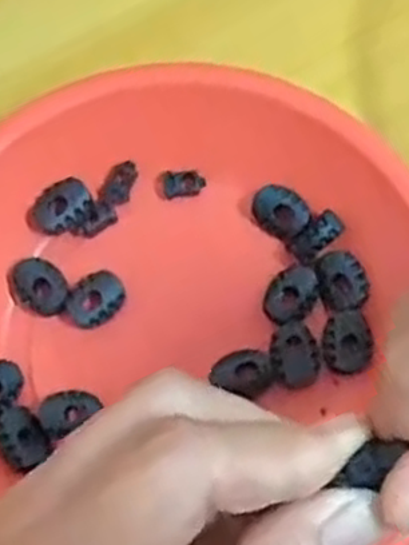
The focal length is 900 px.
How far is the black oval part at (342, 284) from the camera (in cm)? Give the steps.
Endpoints: (341, 250), (341, 310)
Actual span ≈ 2.2 cm
Apparent span = 310 - 250 = 60 px
Distance = focal length × actual span / apparent span = 900 × 2.2 / 60 = 33.0 cm
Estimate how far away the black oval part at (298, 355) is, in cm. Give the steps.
Endpoints: (294, 321), (294, 389)
Actual span ≈ 2.4 cm
Apparent span = 389 - 321 = 68 px
Distance = focal length × actual span / apparent span = 900 × 2.4 / 68 = 31.8 cm
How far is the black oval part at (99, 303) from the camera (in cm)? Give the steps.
Endpoints: (66, 299), (125, 299)
Actual span ≈ 2.1 cm
Apparent span = 125 - 66 = 59 px
Distance = focal length × actual span / apparent span = 900 × 2.1 / 59 = 32.0 cm
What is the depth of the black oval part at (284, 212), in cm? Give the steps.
Endpoints: (256, 191), (302, 231)
Actual span ≈ 2.3 cm
Apparent span = √((302 - 256)² + (231 - 191)²) = 61 px
Distance = focal length × actual span / apparent span = 900 × 2.3 / 61 = 33.9 cm
